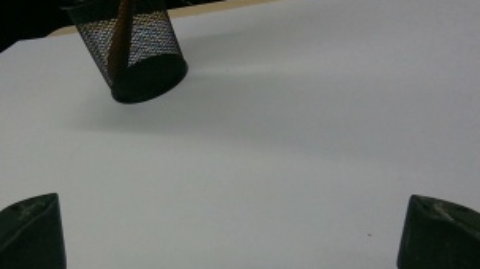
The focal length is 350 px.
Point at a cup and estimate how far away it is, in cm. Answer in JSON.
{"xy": [133, 45], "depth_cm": 29.2}
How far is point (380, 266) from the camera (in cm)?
15.0
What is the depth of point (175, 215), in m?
0.209
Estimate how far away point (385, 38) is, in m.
0.276
